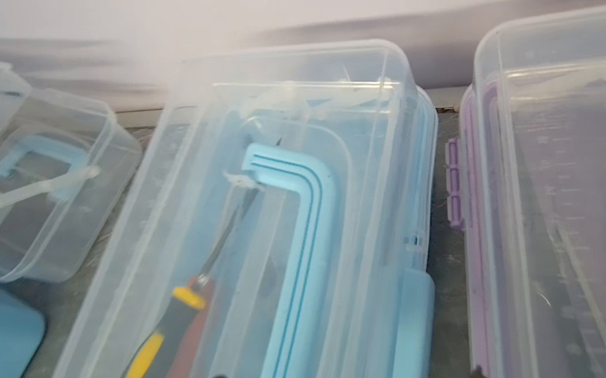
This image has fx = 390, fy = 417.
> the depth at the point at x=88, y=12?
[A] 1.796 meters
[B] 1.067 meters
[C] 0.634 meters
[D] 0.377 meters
[D]
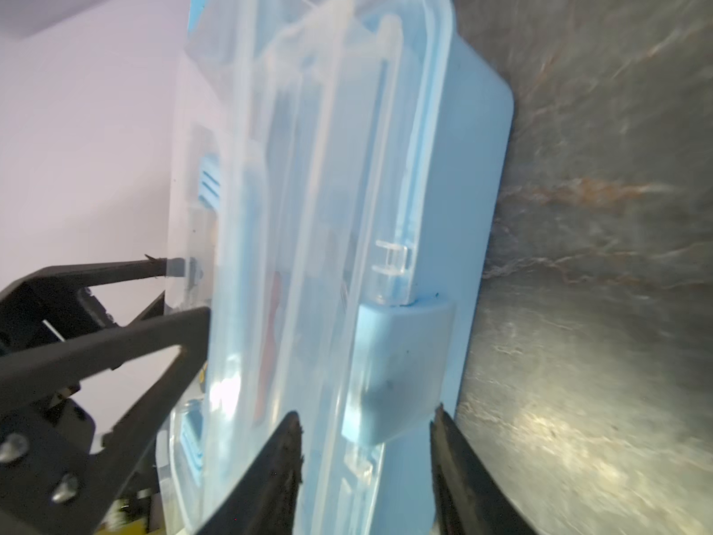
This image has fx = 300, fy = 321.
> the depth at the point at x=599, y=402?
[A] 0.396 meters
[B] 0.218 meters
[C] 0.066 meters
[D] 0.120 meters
[D]
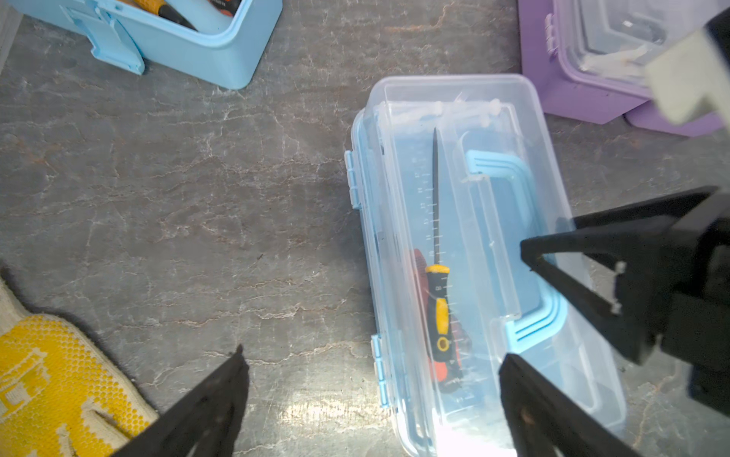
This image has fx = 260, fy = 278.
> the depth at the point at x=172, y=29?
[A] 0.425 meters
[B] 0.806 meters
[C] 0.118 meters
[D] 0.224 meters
[D]
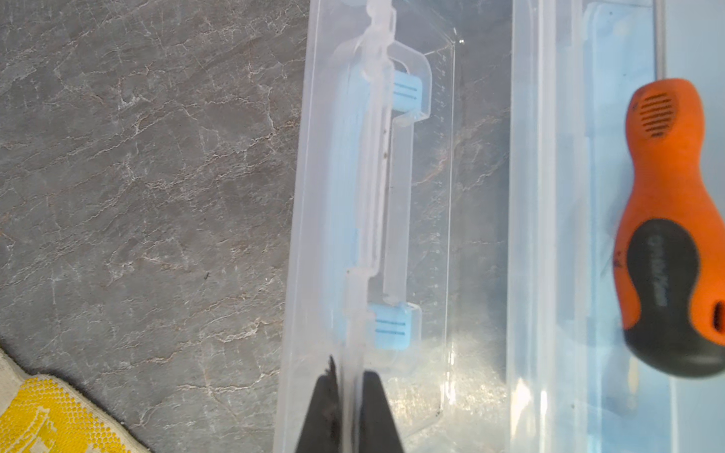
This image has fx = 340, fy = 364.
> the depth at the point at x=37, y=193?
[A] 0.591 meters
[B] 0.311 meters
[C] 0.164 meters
[B]
